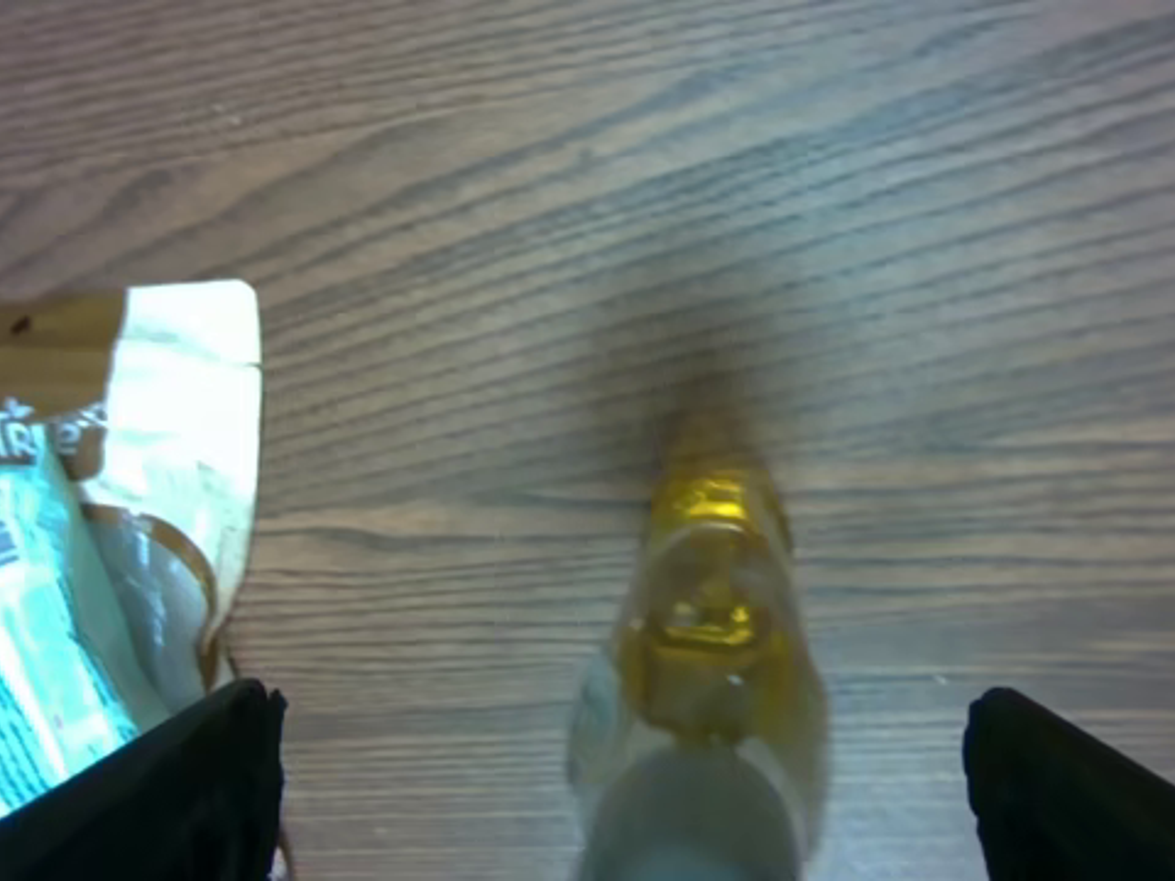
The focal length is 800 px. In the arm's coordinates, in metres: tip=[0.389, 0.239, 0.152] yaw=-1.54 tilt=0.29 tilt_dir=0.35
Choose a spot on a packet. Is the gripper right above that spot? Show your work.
Packet: at (108, 378)
Where the gripper would land: (694, 475)
Error right in the picture: about -0.185 m
Error up in the picture: about 0.028 m
Picture right, in the arm's axes = (cos(yaw), sin(yaw)) = (cos(-1.54), sin(-1.54)) = (0.031, -1.000)
Picture up, in the arm's axes = (-sin(yaw), cos(yaw)) = (1.000, 0.031)
Move = error right * picture right + error up * picture up = -0.185 * (0.031, -1.000) + 0.028 * (1.000, 0.031) = (0.022, 0.186) m
New position = tip + move = (0.389, 0.239) + (0.022, 0.186) = (0.411, 0.425) m
Length of the move = sqrt(0.022^2 + 0.186^2) = 0.187 m
Lined up (within 0.02 m)? 0.187 >= 0.02, so no
